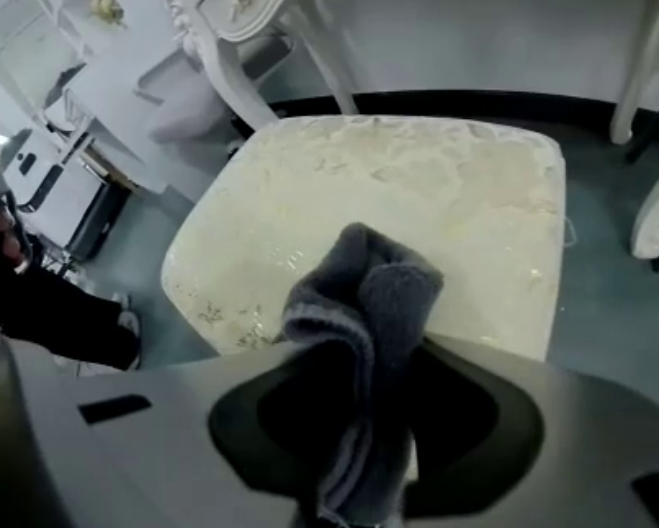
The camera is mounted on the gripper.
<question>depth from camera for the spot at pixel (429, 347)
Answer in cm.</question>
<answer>Looks like 9.3 centimetres.</answer>
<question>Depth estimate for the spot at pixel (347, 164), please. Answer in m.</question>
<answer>I'd estimate 0.185 metres.</answer>
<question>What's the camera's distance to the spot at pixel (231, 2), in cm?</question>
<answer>24.3 centimetres or so.</answer>
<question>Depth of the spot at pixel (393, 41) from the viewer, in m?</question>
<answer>About 0.542 metres.</answer>
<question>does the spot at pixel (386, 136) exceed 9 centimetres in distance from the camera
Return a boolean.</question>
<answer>True</answer>
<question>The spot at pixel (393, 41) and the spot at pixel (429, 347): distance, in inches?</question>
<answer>Just about 33.3 inches.</answer>
